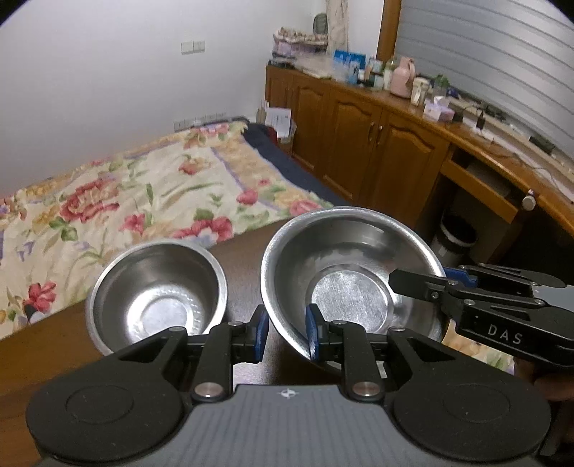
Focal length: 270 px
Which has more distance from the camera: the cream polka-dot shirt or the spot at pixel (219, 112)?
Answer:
Not in this picture
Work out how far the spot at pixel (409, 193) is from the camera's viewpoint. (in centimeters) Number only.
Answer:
113.1
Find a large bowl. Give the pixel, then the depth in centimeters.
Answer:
(353, 284), 20.8 centimeters
